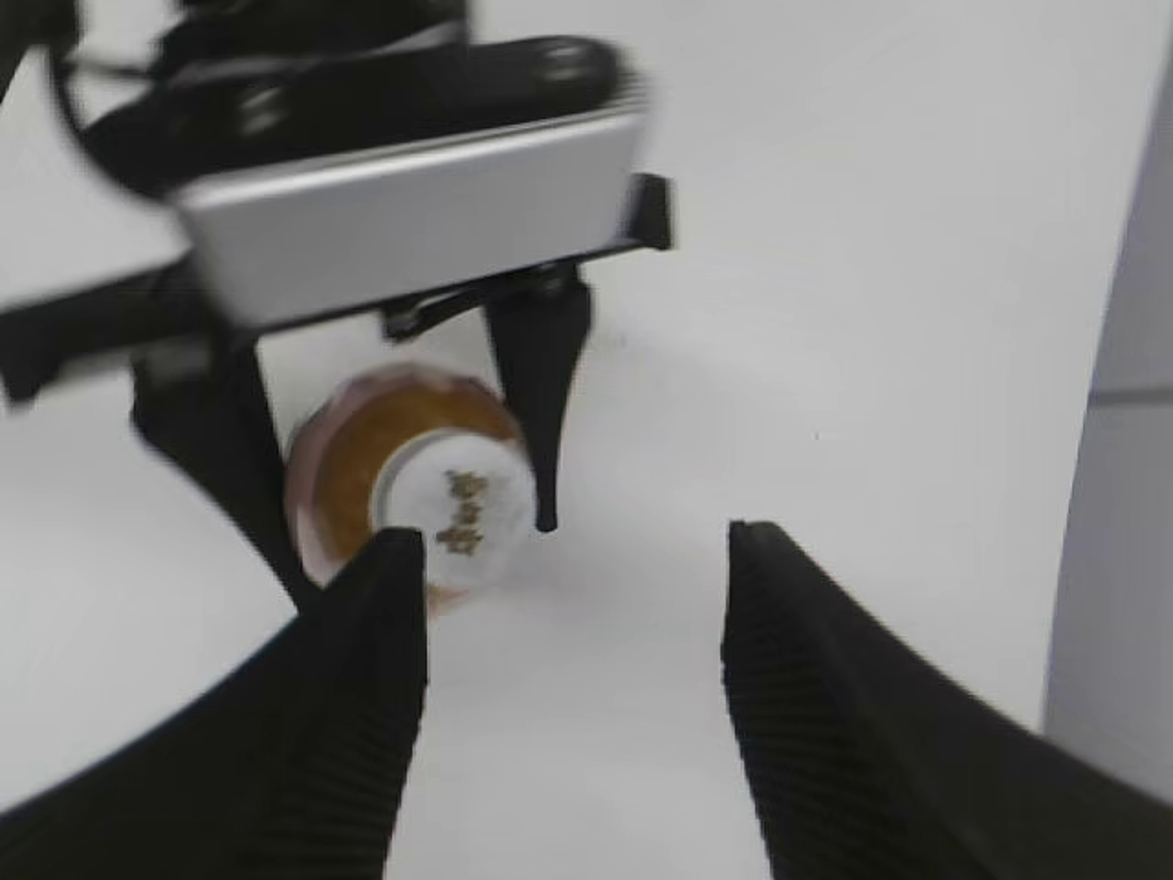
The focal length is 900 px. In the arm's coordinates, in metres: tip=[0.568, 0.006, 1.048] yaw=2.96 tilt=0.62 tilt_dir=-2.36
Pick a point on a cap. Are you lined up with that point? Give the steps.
Cap: at (460, 512)
Going straight down, the gripper lands at: (458, 557)
Offset right in the image ~ 0.001 m
Offset up in the image ~ 0.008 m
Image right, in the arm's axes = (cos(yaw), sin(yaw)) = (cos(2.96), sin(2.96)) = (-0.984, 0.181)
Image up, in the arm's axes = (-sin(yaw), cos(yaw)) = (-0.181, -0.984)
Move = offset right * image right + offset up * image up = 0.001 * (-0.984, 0.181) + 0.008 * (-0.181, -0.984) = (-0.002, -0.008) m
Target = tip + move = (0.568, 0.006) + (-0.002, -0.008) = (0.566, -0.002) m
Distance to move = sqrt((-0.002)**2 + (-0.008)**2) = 0.008 m
Lined up (within 0.02 m)? 0.008 < 0.02, so yes
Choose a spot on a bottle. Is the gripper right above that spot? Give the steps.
Bottle: at (358, 461)
Going straight down, the gripper lands at: (458, 557)
Offset right in the image ~ -0.013 m
Offset up in the image ~ 0.019 m
Image right, in the arm's axes = (cos(yaw), sin(yaw)) = (cos(2.96), sin(2.96)) = (-0.984, 0.181)
Image up, in the arm's axes = (-sin(yaw), cos(yaw)) = (-0.181, -0.984)
Move = offset right * image right + offset up * image up = -0.013 * (-0.984, 0.181) + 0.019 * (-0.181, -0.984) = (0.009, -0.021) m
Target = tip + move = (0.568, 0.006) + (0.009, -0.021) = (0.577, -0.015) m
Distance to move = sqrt(0.009**2 + (-0.021)**2) = 0.023 m
Lined up (within 0.02 m)? 0.023 >= 0.02, so no
